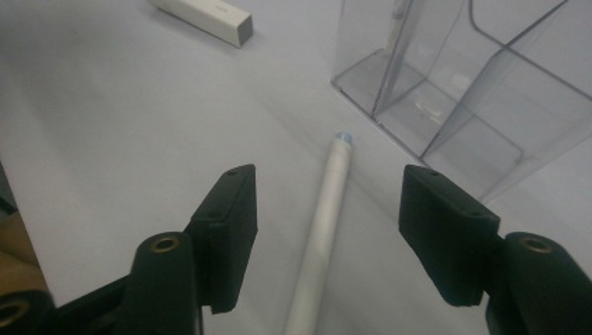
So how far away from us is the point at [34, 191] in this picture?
17.2 cm
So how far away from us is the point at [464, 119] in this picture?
13.8 cm
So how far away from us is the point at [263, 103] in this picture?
20.4 cm
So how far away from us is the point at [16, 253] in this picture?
19.4 cm
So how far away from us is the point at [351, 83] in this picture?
19.3 cm
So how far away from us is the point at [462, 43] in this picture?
11.9 cm
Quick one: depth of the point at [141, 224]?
16.3 cm
